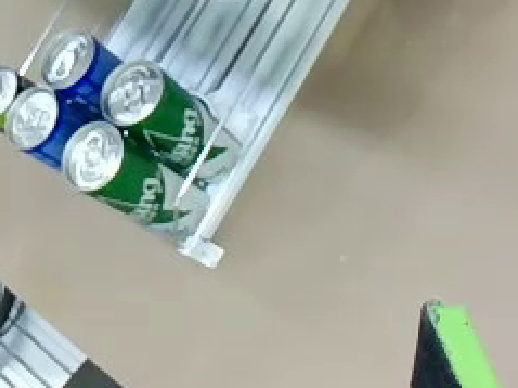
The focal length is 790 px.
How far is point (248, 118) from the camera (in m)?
0.665
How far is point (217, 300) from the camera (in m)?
0.614
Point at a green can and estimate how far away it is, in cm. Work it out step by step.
Location: (105, 165)
Edges: (115, 208), (152, 157)
Size in the image = sqrt((152 - 115)**2 + (208 - 157)**2) = 63 px
Real size ~ 4.5 cm
Distance = focal length * real size / size in the image = 790 * 4.5 / 63 = 56.4 cm
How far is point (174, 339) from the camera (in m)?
0.616
